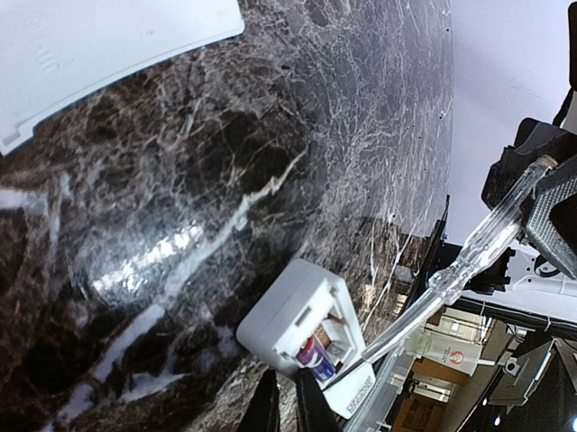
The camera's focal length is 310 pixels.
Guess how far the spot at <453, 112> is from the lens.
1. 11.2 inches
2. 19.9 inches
2

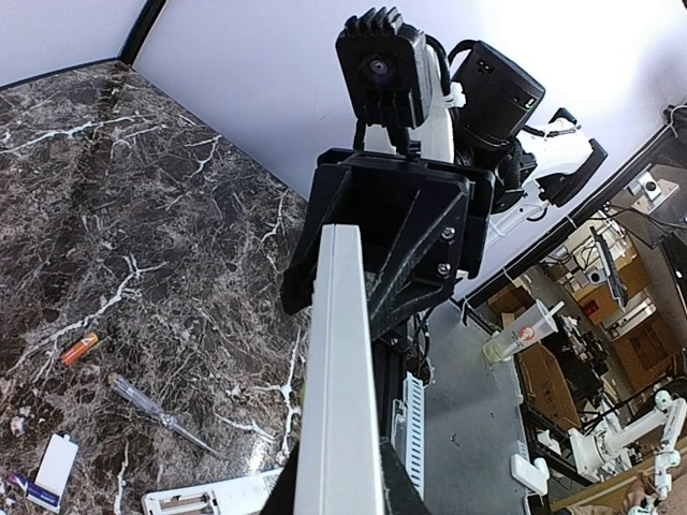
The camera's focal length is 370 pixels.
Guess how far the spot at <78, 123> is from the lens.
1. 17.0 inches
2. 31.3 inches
1

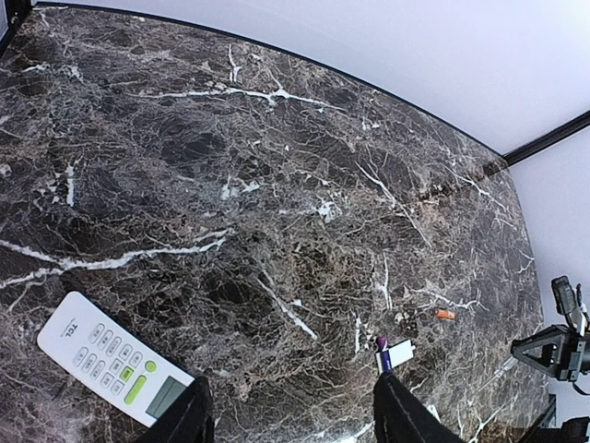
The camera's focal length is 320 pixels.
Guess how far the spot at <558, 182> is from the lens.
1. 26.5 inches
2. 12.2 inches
1

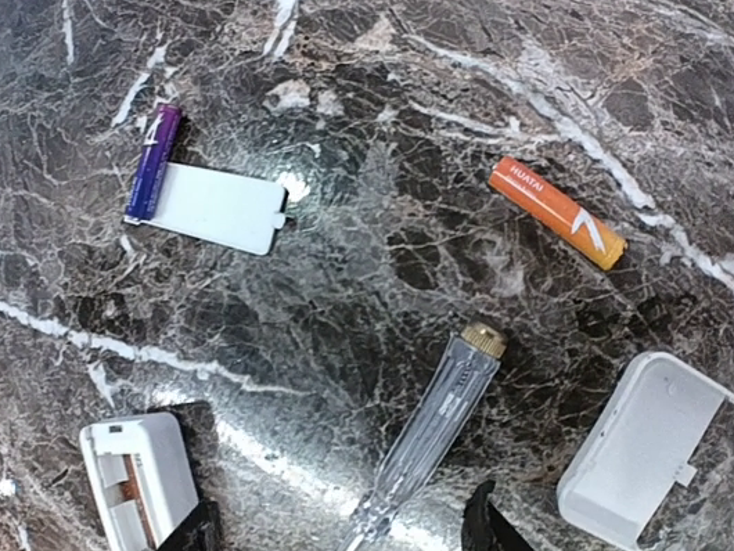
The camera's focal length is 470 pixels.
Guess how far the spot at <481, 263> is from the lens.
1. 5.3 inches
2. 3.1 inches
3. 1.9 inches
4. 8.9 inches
1

